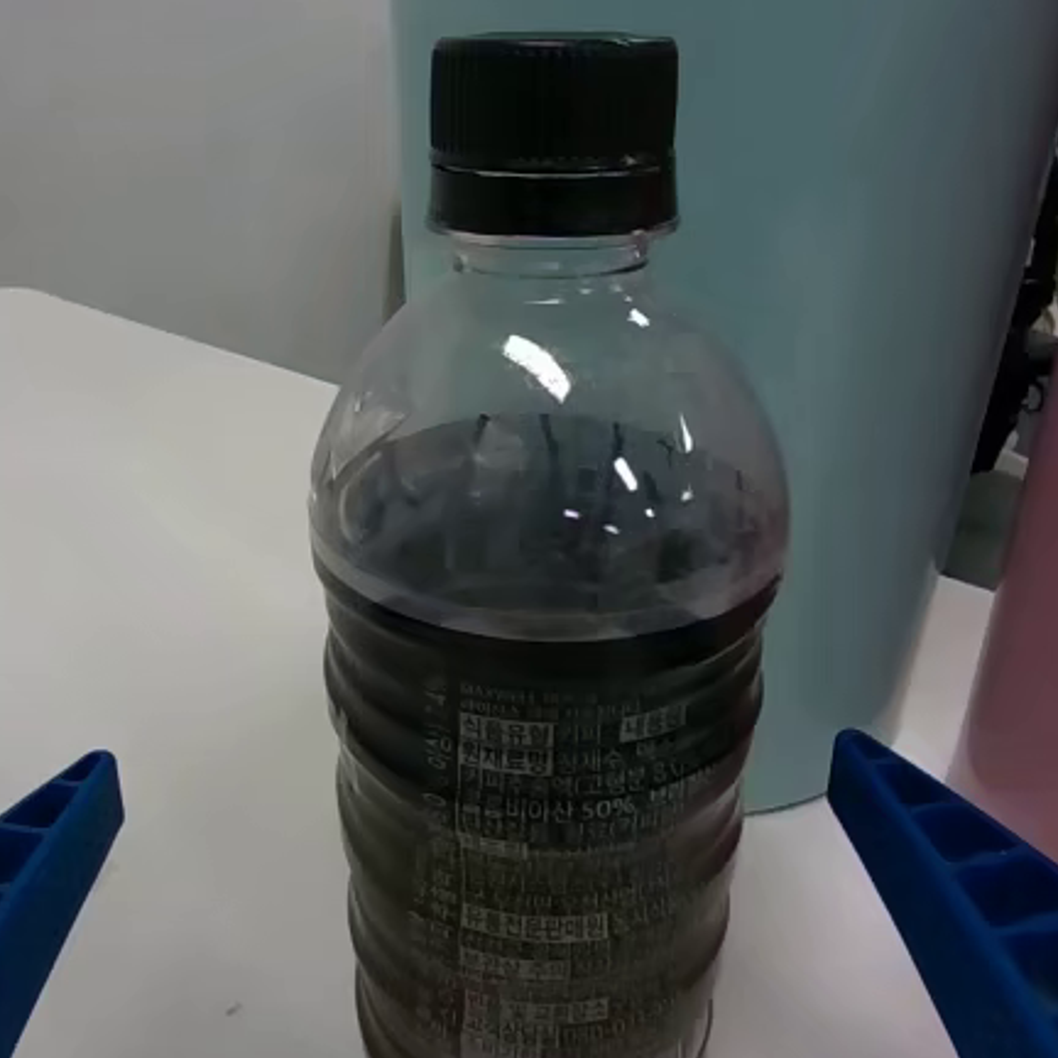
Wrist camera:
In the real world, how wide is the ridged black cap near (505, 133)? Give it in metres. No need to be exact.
0.03
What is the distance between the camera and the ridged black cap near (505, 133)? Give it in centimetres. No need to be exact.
11
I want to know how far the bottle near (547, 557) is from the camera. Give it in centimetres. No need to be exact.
11
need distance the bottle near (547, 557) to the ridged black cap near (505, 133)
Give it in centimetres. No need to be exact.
5
